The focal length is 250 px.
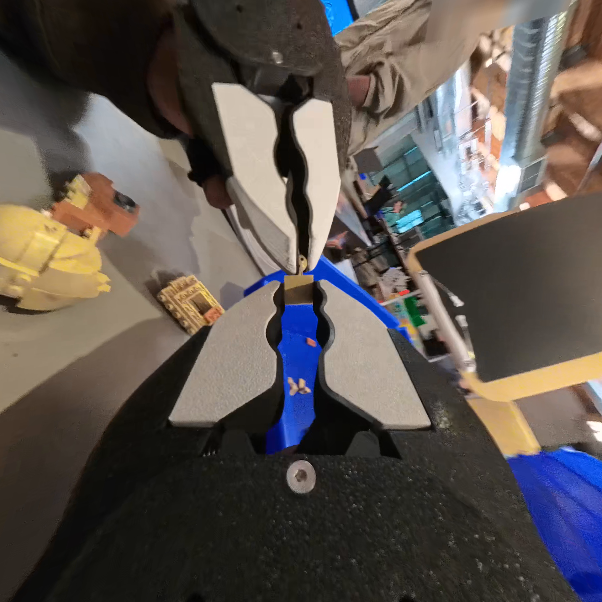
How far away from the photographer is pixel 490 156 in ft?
15.740

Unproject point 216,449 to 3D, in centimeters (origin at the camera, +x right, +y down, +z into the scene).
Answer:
(-2.1, 3.7, 6.3)

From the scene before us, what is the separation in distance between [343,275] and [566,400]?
688.3 centimetres

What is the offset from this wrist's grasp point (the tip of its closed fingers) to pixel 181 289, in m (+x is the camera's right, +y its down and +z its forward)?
(-0.094, 0.000, 0.054)

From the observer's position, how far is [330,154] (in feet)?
0.458

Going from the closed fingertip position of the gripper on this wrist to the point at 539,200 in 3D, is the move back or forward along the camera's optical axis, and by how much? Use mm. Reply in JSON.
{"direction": "forward", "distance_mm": 4341}

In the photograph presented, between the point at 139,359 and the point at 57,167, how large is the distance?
0.459 feet

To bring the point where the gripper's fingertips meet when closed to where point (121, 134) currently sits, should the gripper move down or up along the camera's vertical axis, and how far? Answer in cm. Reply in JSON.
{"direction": "up", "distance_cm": 14.0}

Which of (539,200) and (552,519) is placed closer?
(552,519)

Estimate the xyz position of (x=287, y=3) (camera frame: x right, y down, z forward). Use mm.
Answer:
(-6, -147, 124)

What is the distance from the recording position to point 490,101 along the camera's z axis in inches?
164.08

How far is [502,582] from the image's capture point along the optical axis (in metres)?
0.039

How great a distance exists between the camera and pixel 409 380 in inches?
2.96

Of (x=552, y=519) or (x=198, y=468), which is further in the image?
(x=552, y=519)

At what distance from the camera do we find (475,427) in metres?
0.064

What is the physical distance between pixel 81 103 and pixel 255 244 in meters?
0.193

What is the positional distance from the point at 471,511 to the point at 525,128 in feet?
14.647

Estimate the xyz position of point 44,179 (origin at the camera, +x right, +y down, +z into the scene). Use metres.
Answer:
(-0.161, -0.077, 0.159)

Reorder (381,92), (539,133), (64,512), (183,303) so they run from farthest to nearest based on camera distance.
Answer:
(539,133)
(381,92)
(183,303)
(64,512)

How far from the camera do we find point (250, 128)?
0.394 feet

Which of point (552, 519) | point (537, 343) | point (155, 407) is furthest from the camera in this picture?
point (537, 343)

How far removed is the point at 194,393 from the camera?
6.9cm

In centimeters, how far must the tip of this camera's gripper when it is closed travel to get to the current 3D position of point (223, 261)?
15.3

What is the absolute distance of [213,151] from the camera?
0.377ft

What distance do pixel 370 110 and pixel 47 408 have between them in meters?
1.181

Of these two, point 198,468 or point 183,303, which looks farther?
point 183,303
